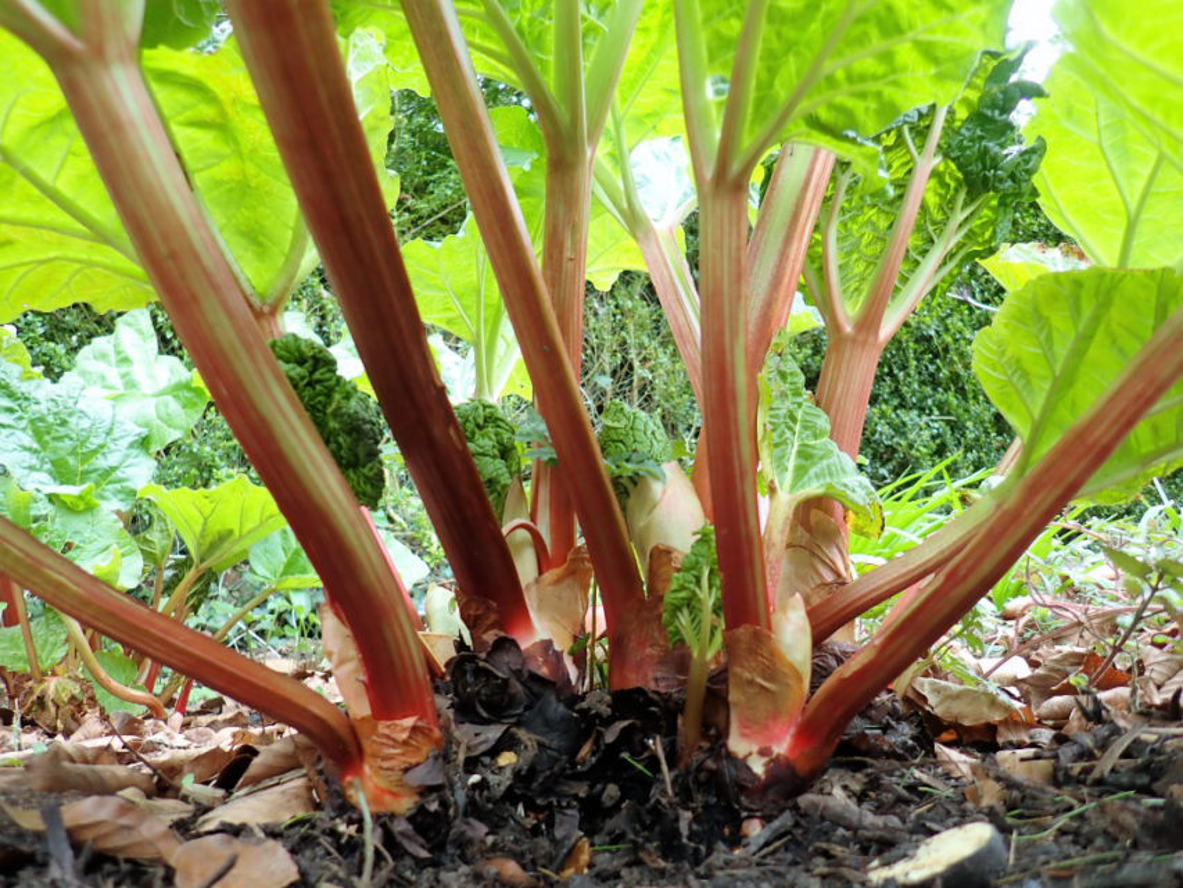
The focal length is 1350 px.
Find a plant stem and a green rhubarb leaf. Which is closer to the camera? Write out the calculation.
Plant stem: at (730, 404), depth ~ 65.8 cm
Green rhubarb leaf: at (949, 192), depth ~ 86.9 cm
Compare the depths: 65.8 < 86.9
Closer to the camera: plant stem
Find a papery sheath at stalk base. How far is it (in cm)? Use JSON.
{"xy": [767, 704], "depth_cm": 65.3}
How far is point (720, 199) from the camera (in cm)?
66.3
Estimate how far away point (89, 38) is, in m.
0.56
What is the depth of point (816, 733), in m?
0.65
